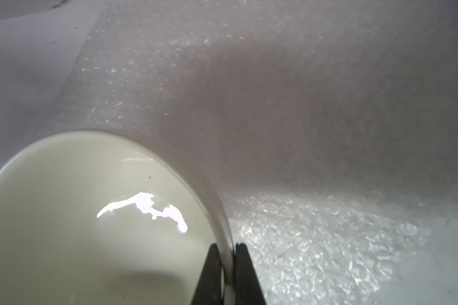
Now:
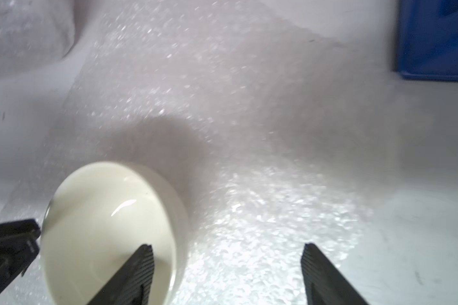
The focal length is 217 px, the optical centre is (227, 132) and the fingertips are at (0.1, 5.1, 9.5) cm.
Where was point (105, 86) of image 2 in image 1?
[128, 37]
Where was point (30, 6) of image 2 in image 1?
out of view
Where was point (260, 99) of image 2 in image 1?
[322, 52]
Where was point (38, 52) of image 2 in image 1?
out of view
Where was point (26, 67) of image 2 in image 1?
[19, 7]
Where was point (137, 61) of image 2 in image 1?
[167, 7]
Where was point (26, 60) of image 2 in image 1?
out of view
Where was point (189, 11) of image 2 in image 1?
out of view
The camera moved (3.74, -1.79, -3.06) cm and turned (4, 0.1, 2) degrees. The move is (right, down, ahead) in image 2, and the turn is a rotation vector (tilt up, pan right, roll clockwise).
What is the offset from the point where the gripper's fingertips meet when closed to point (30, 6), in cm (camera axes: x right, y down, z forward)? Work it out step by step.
Same point in image 1: out of view, so can't triangulate
Depth by eye ≈ 17.5 cm
Right of the camera ≈ -15.9 cm
Down from the camera ≈ -9.5 cm
Offset = (right, down, depth) - fingertips = (-15.9, -9.5, 17.5) - (0.1, 5.1, 9.5) = (-16.0, -14.6, 8.0) cm
If I closed now, would that point be between the fingertips? no
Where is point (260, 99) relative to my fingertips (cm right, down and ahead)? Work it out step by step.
Same point in image 1: (322, 52)
Lens distortion: small
Corrected for the turn = (322, 52) rotated by (-4, -0.1, -2) degrees = (317, 66)
Shift in x = 317 - 260 = 57 px
Pixels from centre = 317 - 227 = 90 px
Depth = (focal length · move right - pixels from centre · move ahead) / shift = (217 · 3.74 - 90 · (-3.06)) / 57 = (811.58 - (-275.4)) / 57 = 1086.98 / 57 = 19.1 cm
Right of the camera ≈ 2.9 cm
Down from the camera ≈ -2.7 cm
Offset = (right, down, depth) - fingertips = (2.9, -2.7, 19.1) - (0.1, 5.1, 9.5) = (2.8, -7.8, 9.6) cm
If I closed now, would that point be between the fingertips? no
